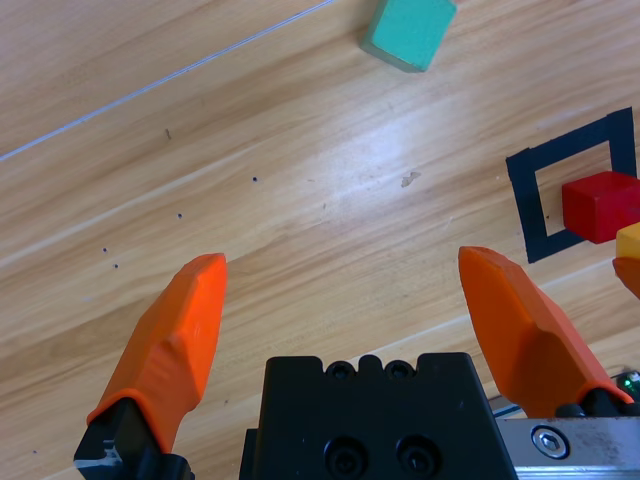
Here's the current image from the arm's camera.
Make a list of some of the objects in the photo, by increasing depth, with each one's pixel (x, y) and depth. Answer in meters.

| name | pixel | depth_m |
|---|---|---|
| green block | [407, 35] | 0.236 |
| yellow block | [628, 238] | 0.267 |
| red cube | [597, 206] | 0.289 |

